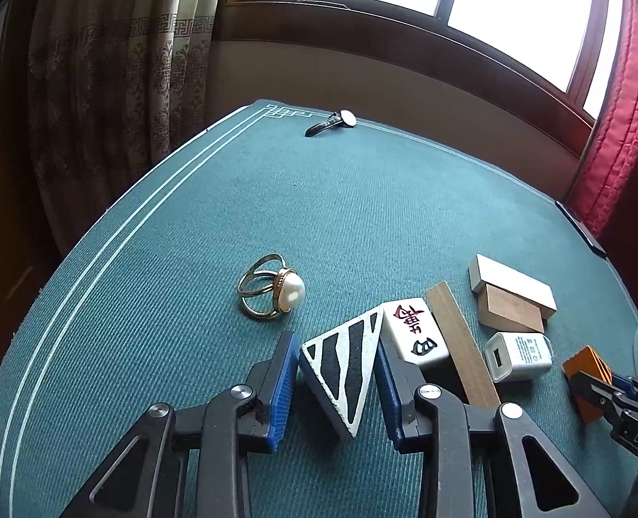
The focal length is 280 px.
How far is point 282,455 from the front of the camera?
99 mm

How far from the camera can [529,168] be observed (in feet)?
1.907

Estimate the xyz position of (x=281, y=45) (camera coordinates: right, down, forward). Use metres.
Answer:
(-0.096, -0.514, 0.526)

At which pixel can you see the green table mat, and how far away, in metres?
[333, 211], 0.230 metres

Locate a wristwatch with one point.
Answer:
(333, 123)

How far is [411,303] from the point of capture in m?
0.146

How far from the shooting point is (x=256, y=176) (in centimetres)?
25.3

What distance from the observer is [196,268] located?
6.42 inches

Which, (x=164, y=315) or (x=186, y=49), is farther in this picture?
(x=186, y=49)

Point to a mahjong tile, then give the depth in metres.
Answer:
[417,330], 0.134 metres

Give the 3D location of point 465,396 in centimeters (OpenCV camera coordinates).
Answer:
(8.1, 7.6, 12.6)

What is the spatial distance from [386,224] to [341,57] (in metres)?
0.532

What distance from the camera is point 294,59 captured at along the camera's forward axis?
546 mm

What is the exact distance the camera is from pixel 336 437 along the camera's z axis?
10.8 cm

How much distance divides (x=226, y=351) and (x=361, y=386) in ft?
0.242

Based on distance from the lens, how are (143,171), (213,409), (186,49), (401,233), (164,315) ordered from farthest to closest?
(143,171) → (186,49) → (401,233) → (164,315) → (213,409)

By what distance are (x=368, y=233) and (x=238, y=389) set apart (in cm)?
16.5

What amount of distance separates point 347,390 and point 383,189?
0.229 meters

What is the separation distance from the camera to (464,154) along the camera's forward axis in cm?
45.8

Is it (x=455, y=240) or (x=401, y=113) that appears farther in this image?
(x=401, y=113)

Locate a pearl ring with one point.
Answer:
(274, 293)
